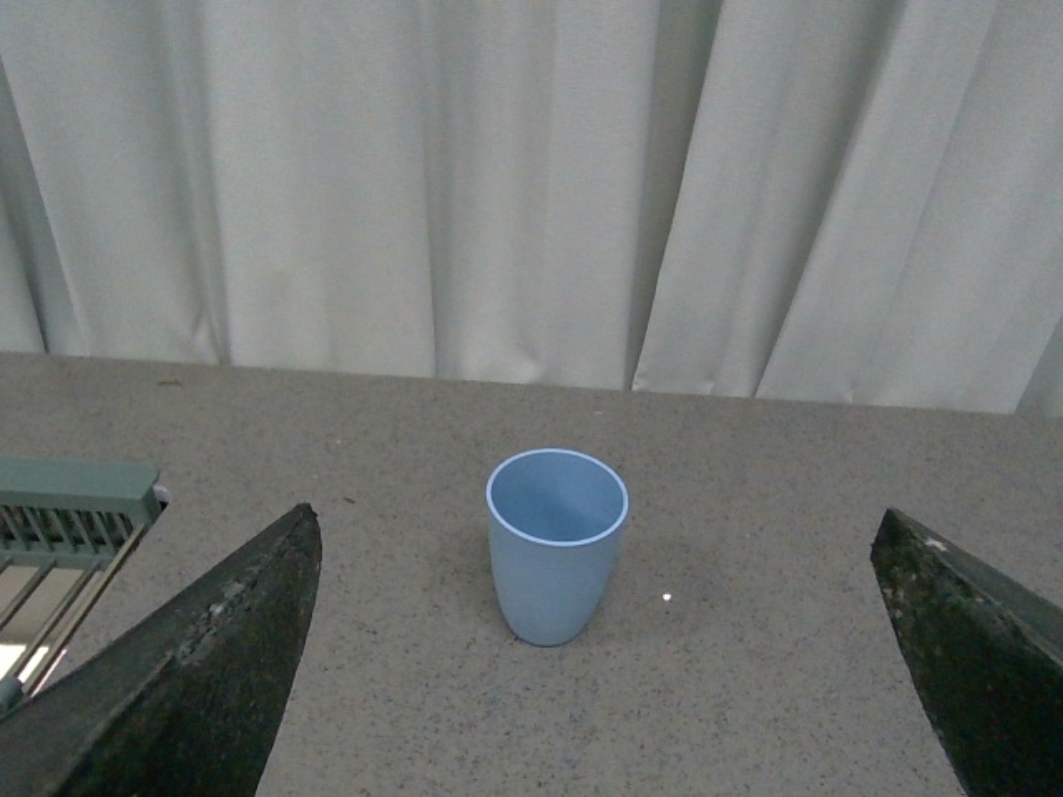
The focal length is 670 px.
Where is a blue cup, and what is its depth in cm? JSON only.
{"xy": [555, 545], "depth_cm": 33.4}
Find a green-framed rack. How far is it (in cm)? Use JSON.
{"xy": [68, 530], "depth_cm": 47.6}
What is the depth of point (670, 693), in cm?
38.6
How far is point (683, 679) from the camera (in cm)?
39.4
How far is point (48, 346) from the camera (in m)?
0.665
